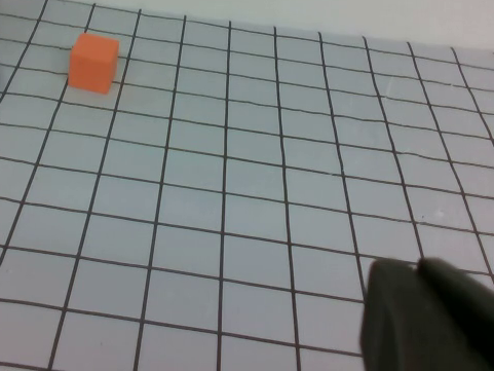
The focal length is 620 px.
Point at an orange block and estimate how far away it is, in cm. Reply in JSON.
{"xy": [92, 63], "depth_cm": 54.4}
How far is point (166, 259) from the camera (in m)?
0.43
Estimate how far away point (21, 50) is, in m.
0.59
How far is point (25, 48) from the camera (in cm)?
59.7
